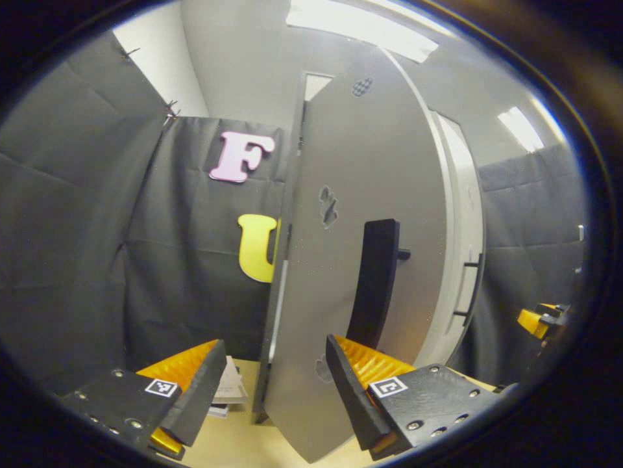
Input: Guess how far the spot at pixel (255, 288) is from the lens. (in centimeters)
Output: 88.3 centimeters
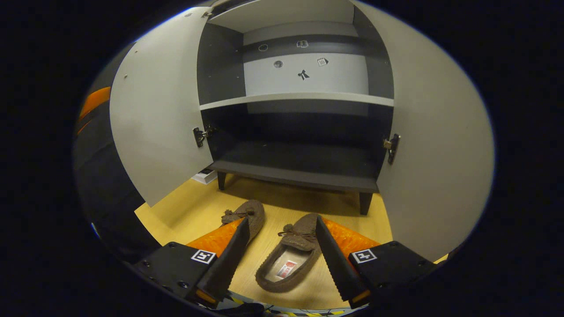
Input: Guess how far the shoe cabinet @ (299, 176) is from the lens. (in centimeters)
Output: 32.9 centimeters
